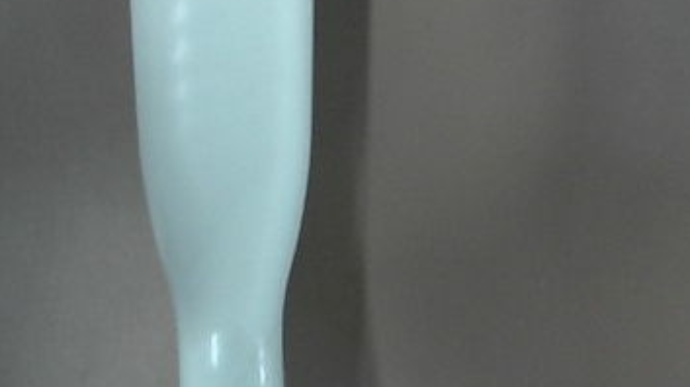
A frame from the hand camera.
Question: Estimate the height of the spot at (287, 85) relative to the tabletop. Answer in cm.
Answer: Its height is 5.6 centimetres.

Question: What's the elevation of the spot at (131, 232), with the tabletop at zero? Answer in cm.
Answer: Its height is 0.0 centimetres.

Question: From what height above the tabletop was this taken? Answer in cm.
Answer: It's 24.7 centimetres up.

